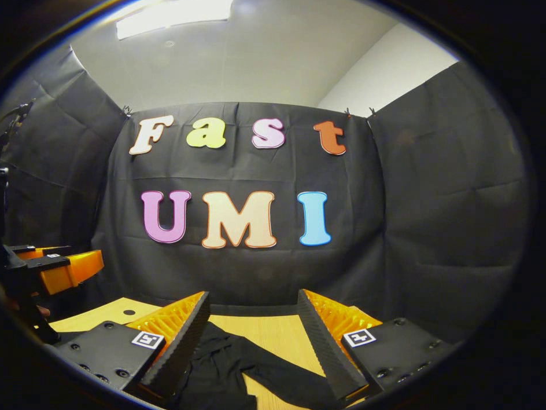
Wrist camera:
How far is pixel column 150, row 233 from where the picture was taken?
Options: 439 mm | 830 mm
830 mm
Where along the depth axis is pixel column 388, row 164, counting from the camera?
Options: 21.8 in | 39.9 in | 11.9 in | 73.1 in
39.9 in
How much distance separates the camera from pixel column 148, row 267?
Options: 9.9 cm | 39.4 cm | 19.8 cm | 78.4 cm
78.4 cm
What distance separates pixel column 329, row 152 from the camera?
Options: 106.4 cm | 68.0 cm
106.4 cm
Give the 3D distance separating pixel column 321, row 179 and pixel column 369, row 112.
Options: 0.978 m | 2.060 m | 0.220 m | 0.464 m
0.978 m
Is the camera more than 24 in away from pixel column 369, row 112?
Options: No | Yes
Yes
